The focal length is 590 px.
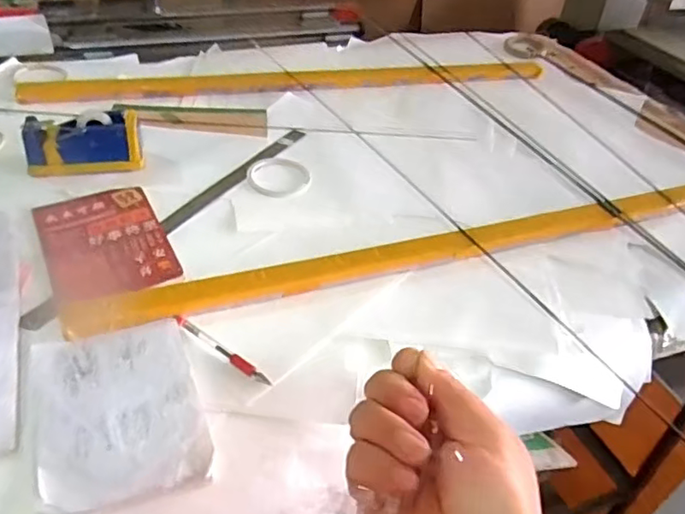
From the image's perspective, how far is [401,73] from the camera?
45.19 inches

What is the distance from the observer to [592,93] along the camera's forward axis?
119.9cm

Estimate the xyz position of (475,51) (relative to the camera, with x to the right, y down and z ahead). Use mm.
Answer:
(290, -446, 1279)

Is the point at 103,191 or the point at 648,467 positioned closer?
the point at 103,191

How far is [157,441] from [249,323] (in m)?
0.164

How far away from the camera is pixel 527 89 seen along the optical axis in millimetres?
1156

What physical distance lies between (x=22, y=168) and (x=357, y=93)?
0.559m

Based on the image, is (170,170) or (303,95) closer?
(170,170)

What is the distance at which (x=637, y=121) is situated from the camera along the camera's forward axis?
1126 mm

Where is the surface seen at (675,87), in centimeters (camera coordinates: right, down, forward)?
(107.5, -54.8, 190.4)

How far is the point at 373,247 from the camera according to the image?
73.3cm

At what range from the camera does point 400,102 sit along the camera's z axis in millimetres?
1065

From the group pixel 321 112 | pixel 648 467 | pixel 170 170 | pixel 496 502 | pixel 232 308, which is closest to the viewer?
pixel 496 502

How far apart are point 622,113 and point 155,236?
921mm

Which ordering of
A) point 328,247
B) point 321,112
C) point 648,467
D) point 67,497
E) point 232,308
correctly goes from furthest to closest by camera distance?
point 648,467 > point 321,112 > point 328,247 > point 232,308 > point 67,497

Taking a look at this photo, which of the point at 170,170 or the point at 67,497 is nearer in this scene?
the point at 67,497

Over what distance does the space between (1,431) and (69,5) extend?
63.40 inches

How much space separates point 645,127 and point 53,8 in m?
1.596

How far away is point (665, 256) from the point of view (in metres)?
0.798

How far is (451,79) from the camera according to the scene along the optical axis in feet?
3.769

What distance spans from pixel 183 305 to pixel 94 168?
0.292 m

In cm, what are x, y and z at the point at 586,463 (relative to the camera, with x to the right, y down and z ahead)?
(55.4, 46.8, 133.9)

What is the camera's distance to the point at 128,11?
181.0 centimetres
